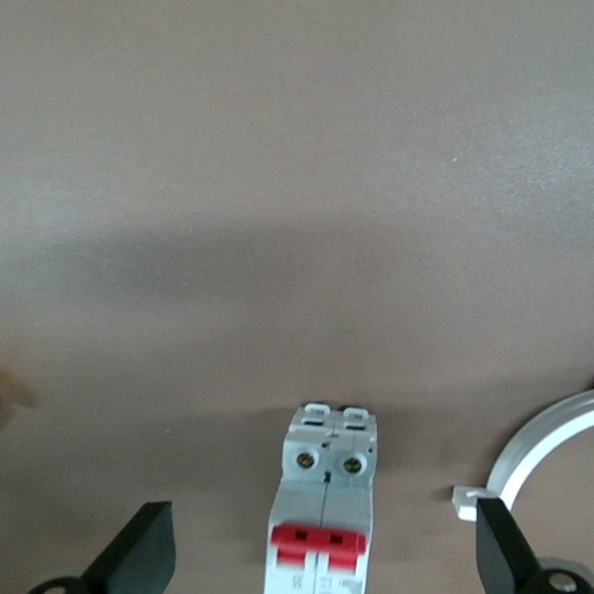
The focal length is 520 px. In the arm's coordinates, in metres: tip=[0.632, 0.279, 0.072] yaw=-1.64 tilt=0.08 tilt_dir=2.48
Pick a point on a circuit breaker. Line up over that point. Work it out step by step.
Circuit breaker: pixel (321, 516)
Where the gripper would land: (333, 464)
Gap right in the picture ≈ -0.003 m
Gap up in the picture ≈ -0.011 m
Picture right, in the arm's axes = (cos(yaw), sin(yaw)) = (cos(-1.64), sin(-1.64)) = (-0.069, -0.998)
Picture up, in the arm's axes = (-sin(yaw), cos(yaw)) = (0.998, -0.069)
Move = gap right × picture right + gap up × picture up = -0.003 × (-0.069, -0.998) + (-0.011) × (0.998, -0.069) = (-0.011, 0.004) m
Target = tip + move = (0.632, 0.279) + (-0.011, 0.004) = (0.621, 0.283) m
Distance to move = √((-0.011)² + 0.004²) = 0.012 m
Lined up to begin with (within 0.02 m)? 0.012 < 0.02, so yes
